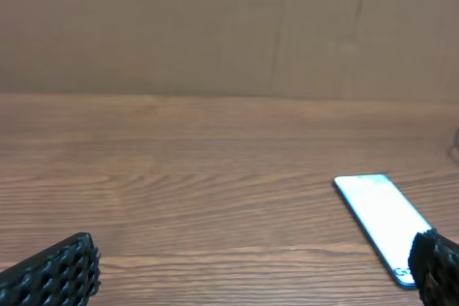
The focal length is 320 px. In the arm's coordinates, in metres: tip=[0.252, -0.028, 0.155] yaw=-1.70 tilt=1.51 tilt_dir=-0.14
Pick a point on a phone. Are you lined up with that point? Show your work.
Phone: pixel (389, 220)
Where the gripper would land, going straight down: below the image
Error right in the image ≈ 0.172 m
Error up in the image ≈ 0.188 m
Image right, in the arm's axes = (cos(yaw), sin(yaw)) = (cos(-1.70), sin(-1.70)) = (-0.129, -0.992)
Image up, in the arm's axes = (-sin(yaw), cos(yaw)) = (0.992, -0.129)
Move = error right × image right + error up × image up = 0.172 × (-0.129, -0.992) + 0.188 × (0.992, -0.129) = (0.164, -0.195) m
Goal = tip + move = (0.252, -0.028) + (0.164, -0.195) = (0.416, -0.223) m
Distance to move = √(0.164² + (-0.195)²) = 0.255 m
Lined up (within 0.02 m)? 0.255 ≥ 0.02, so no
